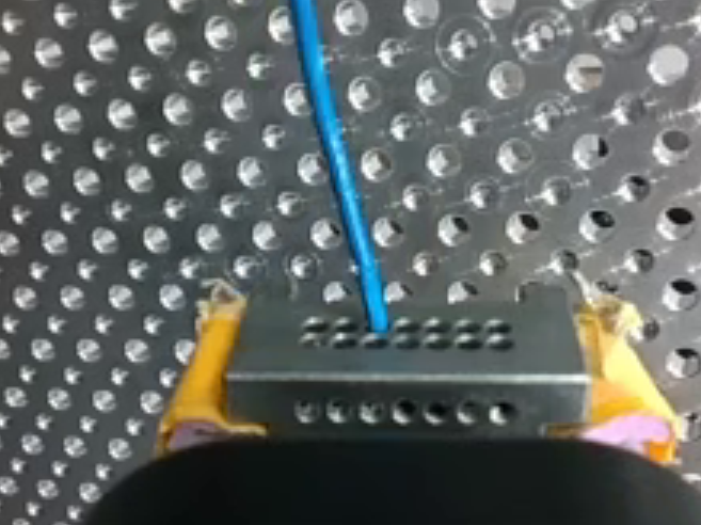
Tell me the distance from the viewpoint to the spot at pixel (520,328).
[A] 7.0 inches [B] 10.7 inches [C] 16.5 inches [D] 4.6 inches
[D]
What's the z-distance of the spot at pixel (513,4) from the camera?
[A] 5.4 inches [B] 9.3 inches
[B]
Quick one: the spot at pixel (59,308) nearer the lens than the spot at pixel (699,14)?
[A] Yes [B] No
[B]
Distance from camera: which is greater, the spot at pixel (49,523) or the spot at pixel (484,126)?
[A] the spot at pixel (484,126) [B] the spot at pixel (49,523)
[B]
